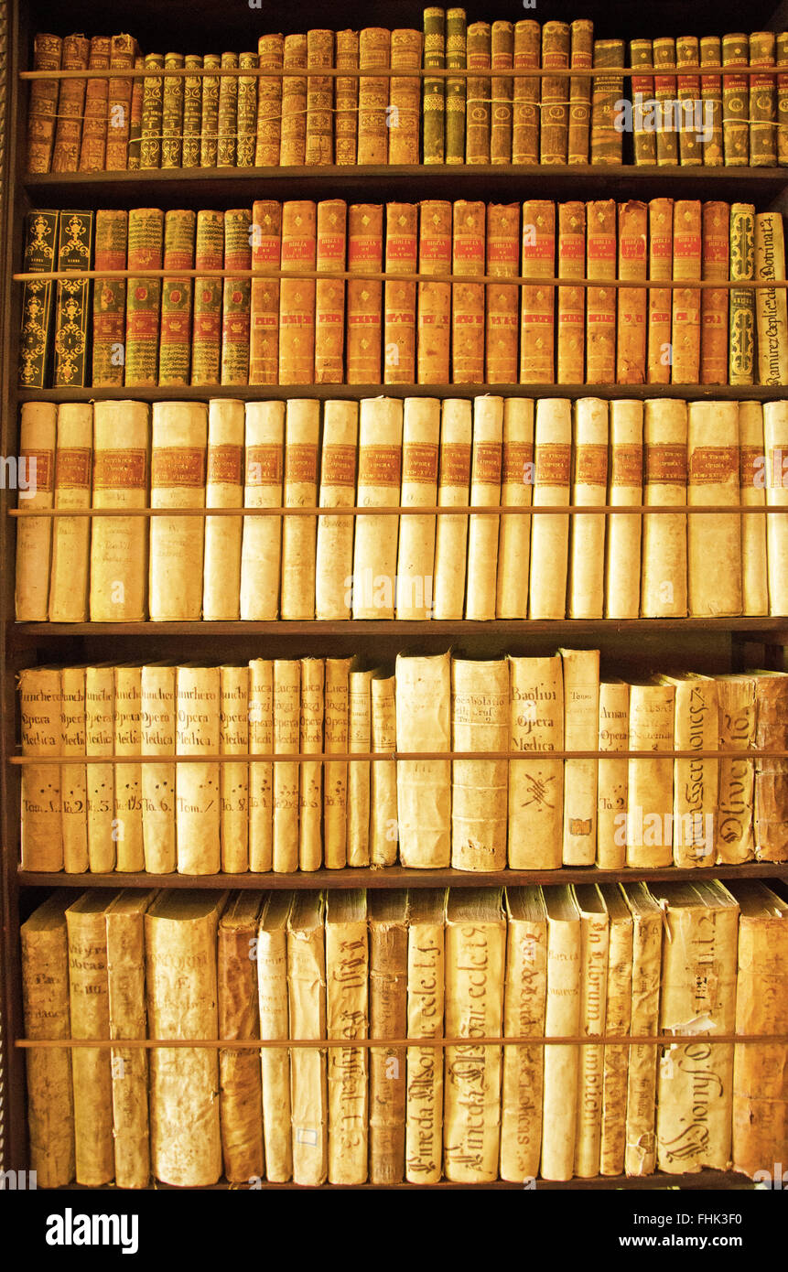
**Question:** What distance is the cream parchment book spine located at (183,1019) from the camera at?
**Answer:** 98.3 centimetres

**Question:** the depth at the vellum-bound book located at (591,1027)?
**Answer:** 99.2 centimetres

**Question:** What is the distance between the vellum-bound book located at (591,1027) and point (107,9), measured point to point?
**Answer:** 137.2 centimetres

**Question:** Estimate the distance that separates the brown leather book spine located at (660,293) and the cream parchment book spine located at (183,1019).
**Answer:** 102.1 centimetres

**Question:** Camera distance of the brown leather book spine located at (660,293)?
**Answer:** 98.3 centimetres

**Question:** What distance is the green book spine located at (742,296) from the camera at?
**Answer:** 98.6 centimetres

